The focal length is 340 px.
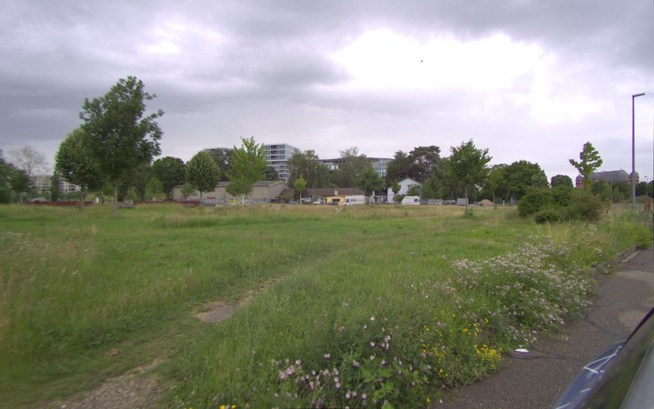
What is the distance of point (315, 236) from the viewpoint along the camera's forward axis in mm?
11697

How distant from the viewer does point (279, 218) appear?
19414 mm

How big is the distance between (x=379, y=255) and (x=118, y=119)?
20.0 meters

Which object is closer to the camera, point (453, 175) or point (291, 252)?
point (291, 252)

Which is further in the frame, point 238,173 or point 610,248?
point 238,173

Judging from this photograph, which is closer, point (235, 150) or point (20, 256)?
point (20, 256)

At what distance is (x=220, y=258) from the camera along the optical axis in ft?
25.0

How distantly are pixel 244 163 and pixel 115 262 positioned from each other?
24424 mm

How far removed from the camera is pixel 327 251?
902 centimetres

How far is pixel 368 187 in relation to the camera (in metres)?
50.2

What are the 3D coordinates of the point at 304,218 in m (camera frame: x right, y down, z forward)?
(-1.11, 1.04, 20.03)

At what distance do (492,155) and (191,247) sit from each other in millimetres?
21318

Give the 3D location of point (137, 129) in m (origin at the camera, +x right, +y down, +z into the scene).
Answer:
(-11.82, -4.36, 21.53)

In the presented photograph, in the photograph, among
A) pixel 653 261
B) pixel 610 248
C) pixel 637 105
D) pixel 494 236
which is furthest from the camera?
pixel 637 105

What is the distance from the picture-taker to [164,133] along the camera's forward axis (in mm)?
24439

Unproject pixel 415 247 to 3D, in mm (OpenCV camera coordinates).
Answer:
(2413, 1177, 8777)

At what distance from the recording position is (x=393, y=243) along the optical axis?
9.97 meters

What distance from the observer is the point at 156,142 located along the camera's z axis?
79.0 ft

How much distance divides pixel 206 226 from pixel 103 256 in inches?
363

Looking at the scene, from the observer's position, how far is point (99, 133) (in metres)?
21.4

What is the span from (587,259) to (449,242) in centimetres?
330

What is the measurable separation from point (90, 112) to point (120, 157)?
3.06 meters

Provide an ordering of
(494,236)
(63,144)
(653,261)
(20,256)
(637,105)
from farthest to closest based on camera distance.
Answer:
(63,144)
(637,105)
(494,236)
(653,261)
(20,256)
